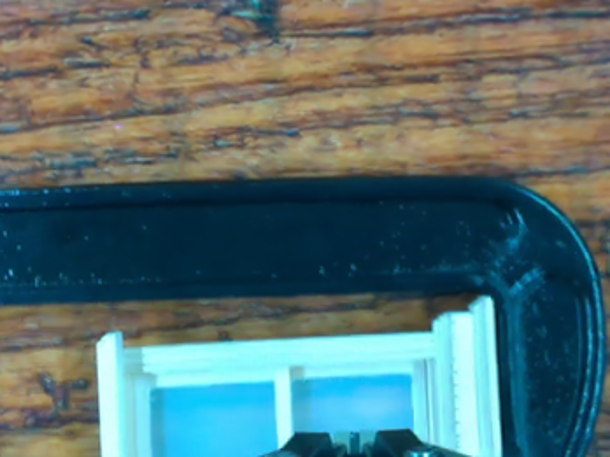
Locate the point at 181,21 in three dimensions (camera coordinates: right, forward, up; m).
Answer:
(-0.049, 0.324, 0.083)

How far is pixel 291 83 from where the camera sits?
1.050 ft

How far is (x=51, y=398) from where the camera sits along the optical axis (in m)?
0.322

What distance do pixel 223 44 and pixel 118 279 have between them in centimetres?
10.2

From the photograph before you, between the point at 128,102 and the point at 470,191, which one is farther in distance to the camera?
the point at 128,102

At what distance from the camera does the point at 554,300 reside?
29.4 cm

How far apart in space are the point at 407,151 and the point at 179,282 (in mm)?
104

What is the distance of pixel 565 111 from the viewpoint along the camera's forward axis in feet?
1.025

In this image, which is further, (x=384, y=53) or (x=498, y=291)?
(x=384, y=53)

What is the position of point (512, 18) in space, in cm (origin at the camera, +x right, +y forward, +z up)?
(8.3, 31.5, 8.4)

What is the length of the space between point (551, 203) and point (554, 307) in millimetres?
39

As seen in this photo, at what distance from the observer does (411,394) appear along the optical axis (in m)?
0.309

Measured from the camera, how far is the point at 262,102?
1.052 ft

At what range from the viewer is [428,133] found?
31.6 centimetres

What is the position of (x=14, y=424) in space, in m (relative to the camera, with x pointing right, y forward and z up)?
(-0.115, 0.322, -0.078)

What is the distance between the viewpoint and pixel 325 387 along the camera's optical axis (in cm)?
31.0

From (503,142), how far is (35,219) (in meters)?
0.185

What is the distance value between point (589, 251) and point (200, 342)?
156 millimetres

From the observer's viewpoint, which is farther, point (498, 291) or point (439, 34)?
point (439, 34)

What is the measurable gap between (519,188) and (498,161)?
0.019m

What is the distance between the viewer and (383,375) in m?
0.309
